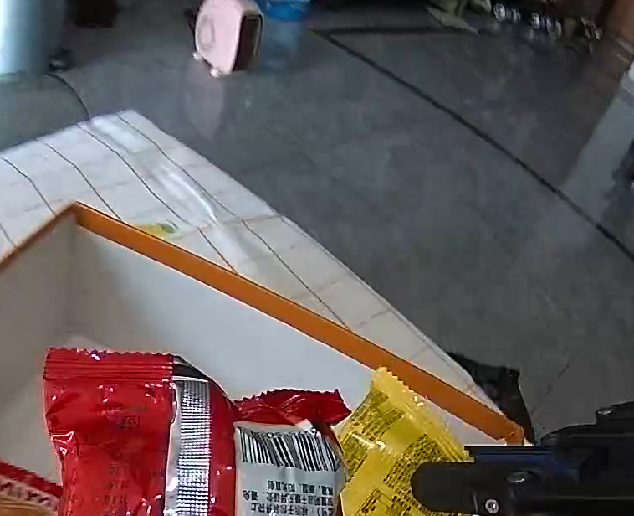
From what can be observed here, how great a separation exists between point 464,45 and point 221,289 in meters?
2.97

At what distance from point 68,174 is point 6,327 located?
0.812ft

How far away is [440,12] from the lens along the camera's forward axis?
3.34 metres

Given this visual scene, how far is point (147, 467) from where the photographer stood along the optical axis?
0.400 ft

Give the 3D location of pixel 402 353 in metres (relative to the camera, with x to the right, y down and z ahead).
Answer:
(0.069, 0.074, 0.493)

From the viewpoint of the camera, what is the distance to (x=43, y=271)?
1.114 feet

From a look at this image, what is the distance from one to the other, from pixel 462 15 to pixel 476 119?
1.63m

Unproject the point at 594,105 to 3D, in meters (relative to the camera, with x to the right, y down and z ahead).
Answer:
(1.548, -0.894, 3.162)

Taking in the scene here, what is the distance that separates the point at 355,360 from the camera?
1.128 ft

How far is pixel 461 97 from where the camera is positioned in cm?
231.5

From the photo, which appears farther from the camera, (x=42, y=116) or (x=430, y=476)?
(x=42, y=116)

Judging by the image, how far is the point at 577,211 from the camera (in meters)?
1.94

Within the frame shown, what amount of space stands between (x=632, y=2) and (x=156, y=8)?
13.196 ft

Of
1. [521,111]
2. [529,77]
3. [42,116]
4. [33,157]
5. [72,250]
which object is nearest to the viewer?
[72,250]

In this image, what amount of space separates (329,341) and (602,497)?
220 mm

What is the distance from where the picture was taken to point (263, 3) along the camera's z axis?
231.9 centimetres

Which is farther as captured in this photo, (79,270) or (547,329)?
(547,329)

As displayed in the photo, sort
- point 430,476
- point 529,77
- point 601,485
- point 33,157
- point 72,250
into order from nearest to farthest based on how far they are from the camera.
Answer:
point 601,485, point 430,476, point 72,250, point 33,157, point 529,77

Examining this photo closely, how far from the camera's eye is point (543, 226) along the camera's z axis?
175.3 centimetres

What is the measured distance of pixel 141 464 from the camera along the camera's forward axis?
0.401 ft

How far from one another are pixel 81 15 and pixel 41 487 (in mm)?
1847

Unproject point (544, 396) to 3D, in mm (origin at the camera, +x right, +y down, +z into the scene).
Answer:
(475, 261, 1206)

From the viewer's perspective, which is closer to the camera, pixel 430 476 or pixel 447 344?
pixel 430 476
